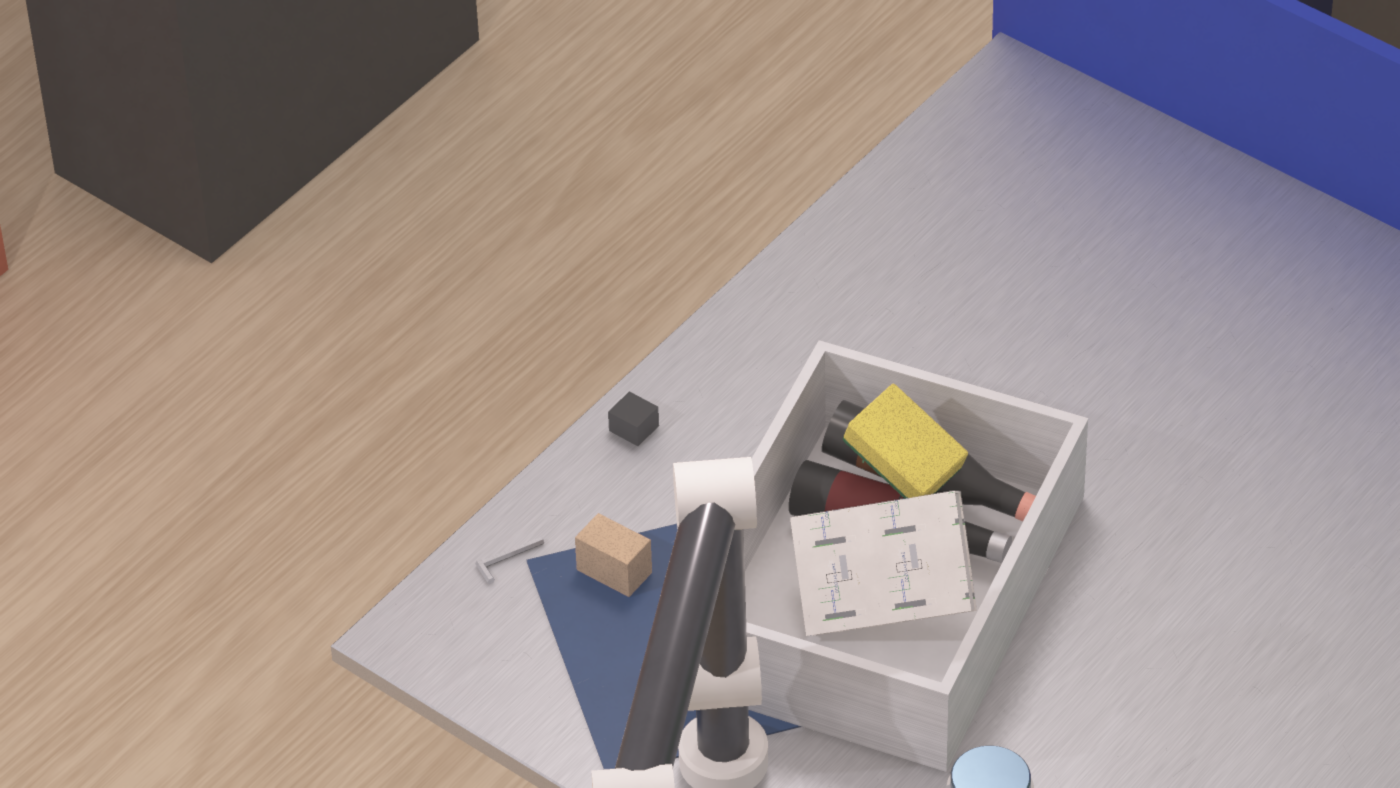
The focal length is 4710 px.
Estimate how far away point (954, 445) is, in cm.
482.4
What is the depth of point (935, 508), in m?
4.753
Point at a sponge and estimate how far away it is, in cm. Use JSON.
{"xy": [904, 444], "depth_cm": 481.7}
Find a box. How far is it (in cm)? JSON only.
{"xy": [613, 554], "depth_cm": 483.0}
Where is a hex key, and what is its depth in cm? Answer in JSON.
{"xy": [505, 555], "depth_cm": 489.7}
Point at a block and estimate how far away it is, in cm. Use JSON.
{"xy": [633, 418], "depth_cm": 499.6}
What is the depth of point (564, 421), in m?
5.861
